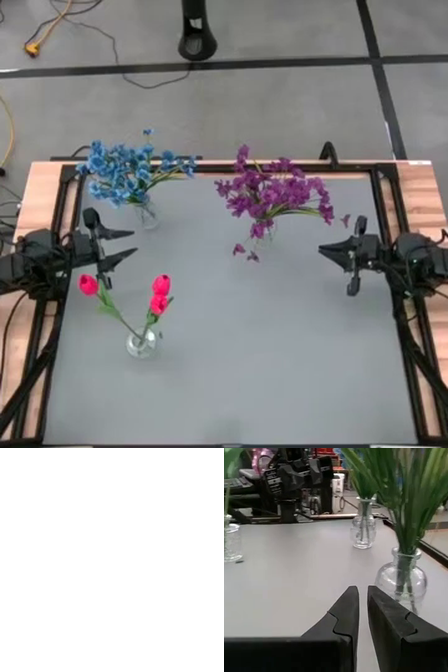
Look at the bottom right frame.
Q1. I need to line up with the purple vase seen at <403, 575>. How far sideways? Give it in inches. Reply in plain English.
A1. Should be 2.5 inches to the right.

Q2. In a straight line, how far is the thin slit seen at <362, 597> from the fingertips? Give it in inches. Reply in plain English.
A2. That's about 0.8 inches.

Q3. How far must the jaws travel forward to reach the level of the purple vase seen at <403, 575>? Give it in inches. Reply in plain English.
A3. 5.2 inches or so.

